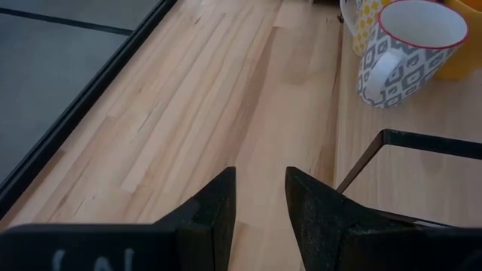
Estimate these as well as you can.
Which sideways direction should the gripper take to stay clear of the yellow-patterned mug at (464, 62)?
Left
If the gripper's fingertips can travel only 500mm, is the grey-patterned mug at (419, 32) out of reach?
No
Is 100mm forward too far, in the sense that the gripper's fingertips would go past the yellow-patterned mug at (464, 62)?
No
